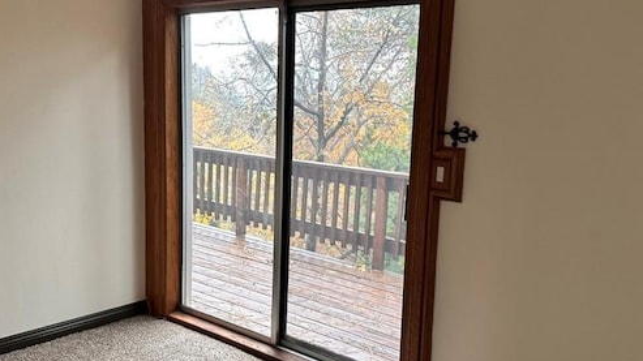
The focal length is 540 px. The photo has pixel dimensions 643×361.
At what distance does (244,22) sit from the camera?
2.81 metres

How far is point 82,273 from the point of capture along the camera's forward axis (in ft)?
9.82

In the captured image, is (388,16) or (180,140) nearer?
(388,16)

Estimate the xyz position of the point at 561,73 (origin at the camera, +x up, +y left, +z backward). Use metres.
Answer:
(0.35, -0.79, -1.78)

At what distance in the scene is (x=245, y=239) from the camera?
3022 mm

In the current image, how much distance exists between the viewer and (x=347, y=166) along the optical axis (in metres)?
2.53

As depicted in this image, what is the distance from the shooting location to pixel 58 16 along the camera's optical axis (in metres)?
2.70

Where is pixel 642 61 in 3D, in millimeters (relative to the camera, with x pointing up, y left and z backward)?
(361, -977, -1635)

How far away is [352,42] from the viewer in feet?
8.01

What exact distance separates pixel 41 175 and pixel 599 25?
255cm

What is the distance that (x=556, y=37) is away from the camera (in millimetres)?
1775

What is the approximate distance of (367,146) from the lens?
2.45 m

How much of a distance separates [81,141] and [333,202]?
138cm

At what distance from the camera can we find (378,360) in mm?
2562

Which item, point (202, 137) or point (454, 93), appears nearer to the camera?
point (454, 93)

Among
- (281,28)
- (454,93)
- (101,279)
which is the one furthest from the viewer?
(101,279)

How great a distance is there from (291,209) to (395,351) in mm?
853

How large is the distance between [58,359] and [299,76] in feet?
6.00

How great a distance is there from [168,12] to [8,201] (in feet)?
4.13

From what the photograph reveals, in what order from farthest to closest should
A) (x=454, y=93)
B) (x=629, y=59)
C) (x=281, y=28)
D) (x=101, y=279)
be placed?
(x=101, y=279) > (x=281, y=28) > (x=454, y=93) > (x=629, y=59)

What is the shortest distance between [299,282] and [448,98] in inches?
51.2

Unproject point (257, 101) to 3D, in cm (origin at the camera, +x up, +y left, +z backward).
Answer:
(41, 33, -281)

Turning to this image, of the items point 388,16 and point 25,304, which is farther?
point 25,304
